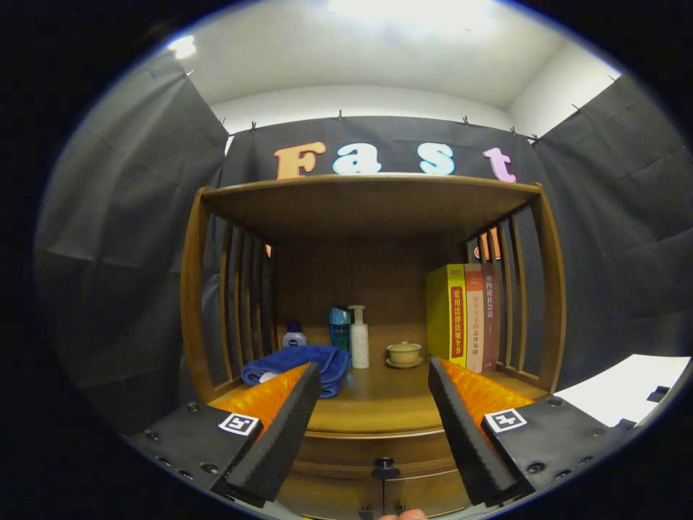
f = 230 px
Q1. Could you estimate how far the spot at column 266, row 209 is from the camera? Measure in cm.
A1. Its depth is about 41.3 cm.

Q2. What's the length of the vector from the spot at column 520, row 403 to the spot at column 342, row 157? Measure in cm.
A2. About 119.1 cm apart.

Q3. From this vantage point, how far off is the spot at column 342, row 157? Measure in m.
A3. It's about 1.047 m away.

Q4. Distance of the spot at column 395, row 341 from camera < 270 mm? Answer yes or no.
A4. No

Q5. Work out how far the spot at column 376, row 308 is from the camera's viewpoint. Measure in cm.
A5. Maybe 61.6 cm.

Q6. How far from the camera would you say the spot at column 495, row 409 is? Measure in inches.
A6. Around 2.4 in.

